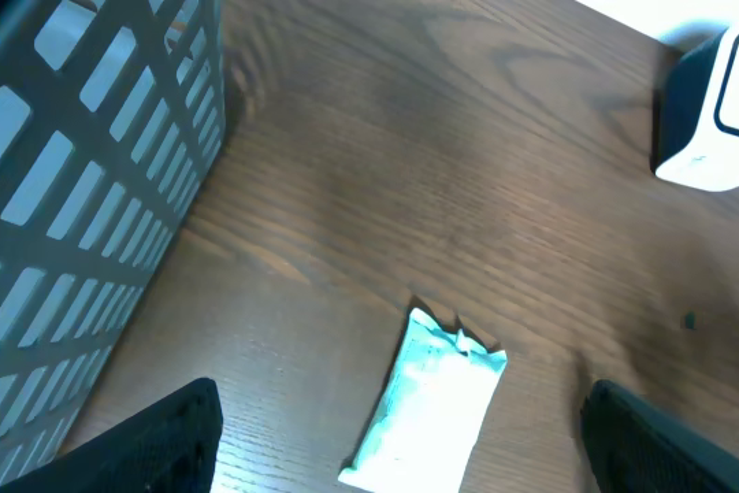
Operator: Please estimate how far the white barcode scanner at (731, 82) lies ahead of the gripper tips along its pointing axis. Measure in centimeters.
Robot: 32.1 centimeters
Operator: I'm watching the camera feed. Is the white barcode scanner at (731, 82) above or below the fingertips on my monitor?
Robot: above
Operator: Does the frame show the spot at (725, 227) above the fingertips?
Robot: yes
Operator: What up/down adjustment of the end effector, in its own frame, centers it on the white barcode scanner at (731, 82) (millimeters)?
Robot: 34 millimeters up
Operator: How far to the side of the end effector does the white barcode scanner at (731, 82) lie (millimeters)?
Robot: 278 millimeters right
